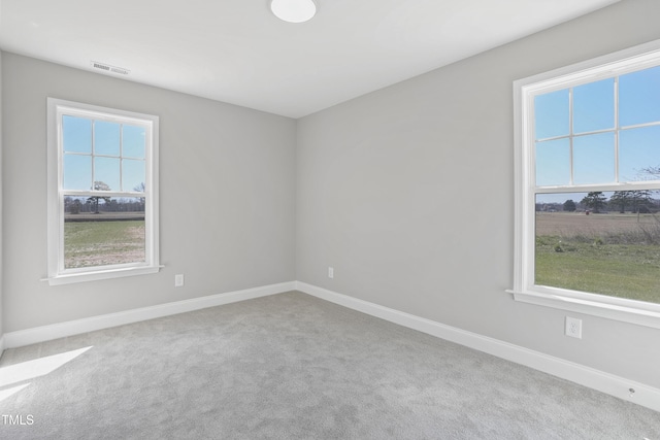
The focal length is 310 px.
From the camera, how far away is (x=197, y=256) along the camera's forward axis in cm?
379

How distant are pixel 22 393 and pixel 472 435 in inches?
109

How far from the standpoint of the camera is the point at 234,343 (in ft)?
9.16

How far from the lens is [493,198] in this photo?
2619mm

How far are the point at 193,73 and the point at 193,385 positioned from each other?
278 centimetres

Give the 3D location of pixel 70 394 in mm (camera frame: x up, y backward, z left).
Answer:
(-1118, -2014, 1663)

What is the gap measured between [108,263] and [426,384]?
327cm

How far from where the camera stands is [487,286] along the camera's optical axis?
8.72 ft

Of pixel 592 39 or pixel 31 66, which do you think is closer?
pixel 592 39

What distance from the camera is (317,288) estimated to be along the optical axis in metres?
4.36

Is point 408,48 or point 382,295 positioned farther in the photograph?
point 382,295

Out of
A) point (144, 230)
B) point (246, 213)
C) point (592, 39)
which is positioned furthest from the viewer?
point (246, 213)

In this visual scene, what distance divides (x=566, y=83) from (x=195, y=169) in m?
3.67

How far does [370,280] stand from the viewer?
3646 mm

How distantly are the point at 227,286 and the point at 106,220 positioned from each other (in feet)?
5.02

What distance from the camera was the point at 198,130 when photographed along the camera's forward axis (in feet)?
12.3

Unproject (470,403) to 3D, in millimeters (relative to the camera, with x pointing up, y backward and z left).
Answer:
(-1133, -1938, -869)

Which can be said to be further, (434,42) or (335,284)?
(335,284)

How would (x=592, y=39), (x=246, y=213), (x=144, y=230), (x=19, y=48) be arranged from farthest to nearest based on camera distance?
(x=246, y=213) → (x=144, y=230) → (x=19, y=48) → (x=592, y=39)

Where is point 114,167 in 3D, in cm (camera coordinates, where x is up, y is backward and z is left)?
(55, -328, 225)

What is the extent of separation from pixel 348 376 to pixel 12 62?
149 inches

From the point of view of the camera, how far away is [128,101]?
327 centimetres

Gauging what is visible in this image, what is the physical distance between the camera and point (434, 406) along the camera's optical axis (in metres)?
1.91
